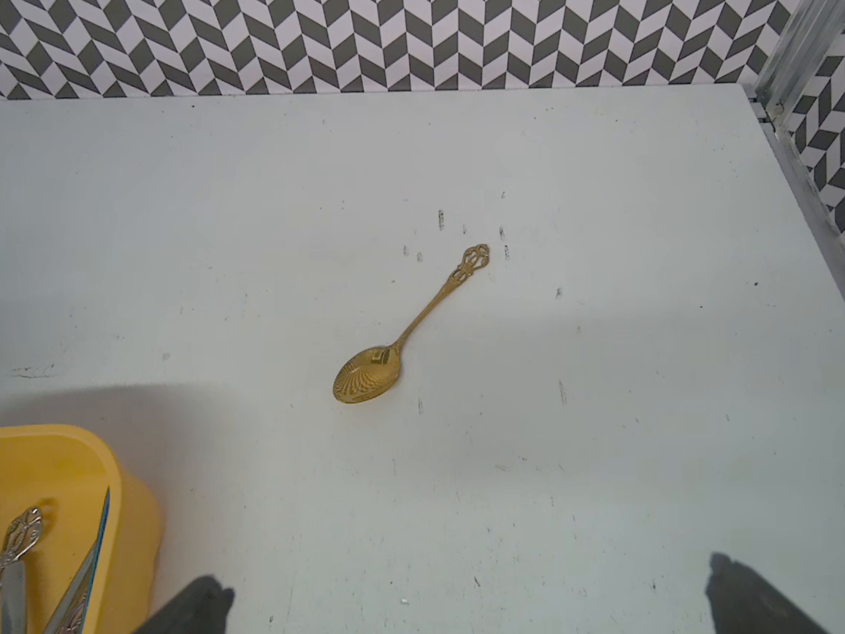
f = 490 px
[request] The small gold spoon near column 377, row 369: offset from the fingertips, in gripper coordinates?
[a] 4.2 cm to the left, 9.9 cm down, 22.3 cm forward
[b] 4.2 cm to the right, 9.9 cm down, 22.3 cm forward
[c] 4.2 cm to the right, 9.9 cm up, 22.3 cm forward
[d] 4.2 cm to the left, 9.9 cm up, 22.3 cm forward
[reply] a
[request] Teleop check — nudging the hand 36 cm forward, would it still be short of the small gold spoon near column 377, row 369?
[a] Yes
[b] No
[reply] b
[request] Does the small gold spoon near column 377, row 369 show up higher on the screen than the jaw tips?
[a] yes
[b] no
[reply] a
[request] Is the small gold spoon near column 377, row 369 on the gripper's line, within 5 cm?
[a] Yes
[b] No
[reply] b
